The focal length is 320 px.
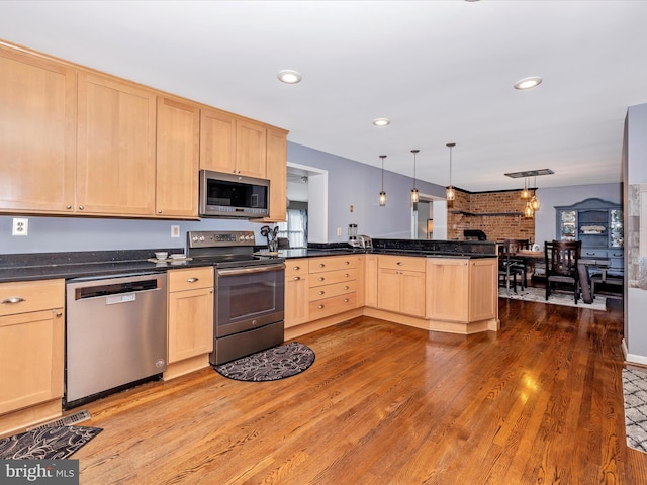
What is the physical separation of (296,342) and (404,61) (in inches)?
108

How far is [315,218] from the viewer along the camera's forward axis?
476 cm

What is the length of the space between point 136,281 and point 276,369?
1.30 meters

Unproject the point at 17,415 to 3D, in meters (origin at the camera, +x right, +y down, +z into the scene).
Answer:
(-1.81, 1.02, 1.91)

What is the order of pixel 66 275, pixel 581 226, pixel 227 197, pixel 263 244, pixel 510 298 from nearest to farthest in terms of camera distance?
pixel 66 275 < pixel 227 197 < pixel 263 244 < pixel 510 298 < pixel 581 226

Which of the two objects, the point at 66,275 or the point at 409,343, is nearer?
the point at 66,275

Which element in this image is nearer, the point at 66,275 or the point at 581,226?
the point at 66,275

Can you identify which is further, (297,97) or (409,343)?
(409,343)

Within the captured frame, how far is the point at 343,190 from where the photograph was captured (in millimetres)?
4969

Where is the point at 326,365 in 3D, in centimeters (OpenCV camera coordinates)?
(2, 108, 284)

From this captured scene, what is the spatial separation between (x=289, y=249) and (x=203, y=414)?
2524mm

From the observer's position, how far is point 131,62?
7.43 ft

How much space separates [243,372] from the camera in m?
2.68

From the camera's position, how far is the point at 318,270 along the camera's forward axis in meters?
3.75

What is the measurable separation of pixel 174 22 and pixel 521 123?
11.2ft

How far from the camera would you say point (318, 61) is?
224 cm

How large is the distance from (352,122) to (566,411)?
3048mm

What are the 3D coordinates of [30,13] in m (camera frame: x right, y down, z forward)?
(-1.62, -1.27, 1.78)

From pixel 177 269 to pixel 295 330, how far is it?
1554mm

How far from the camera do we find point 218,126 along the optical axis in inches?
122

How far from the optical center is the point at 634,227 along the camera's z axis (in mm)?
2955

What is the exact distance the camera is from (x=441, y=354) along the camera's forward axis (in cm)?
313

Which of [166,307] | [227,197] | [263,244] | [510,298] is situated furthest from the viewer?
[510,298]
